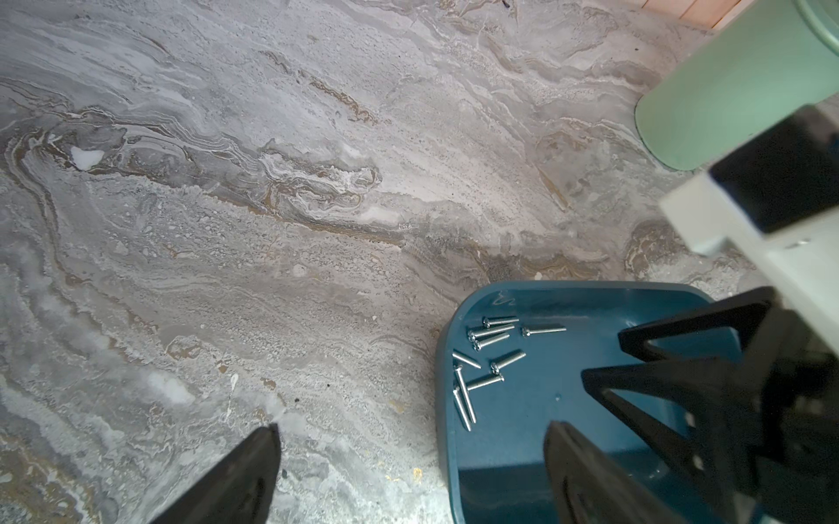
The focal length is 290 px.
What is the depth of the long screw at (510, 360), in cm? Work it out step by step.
Actual size ≈ 3.4 cm
Edges: (491, 370), (526, 354)
Apparent size = sqrt((526 - 491)^2 + (370 - 354)^2) = 38 px
Depth = focal length * actual size / apparent size = 290 * 3.4 / 38 = 25.9 cm
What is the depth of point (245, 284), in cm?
22.5
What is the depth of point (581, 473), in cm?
7.5
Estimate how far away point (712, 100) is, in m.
0.283
